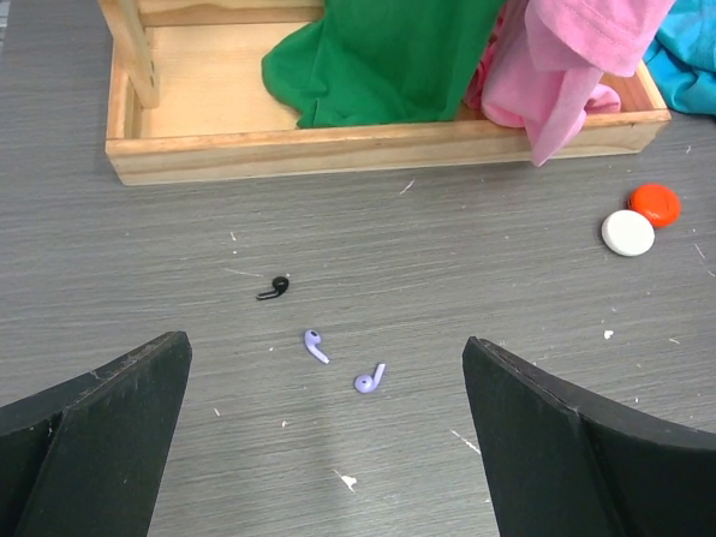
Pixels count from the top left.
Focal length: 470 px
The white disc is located seventeen inches from the end effector's fingertips.
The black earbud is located eleven inches from the end effector's fingertips.
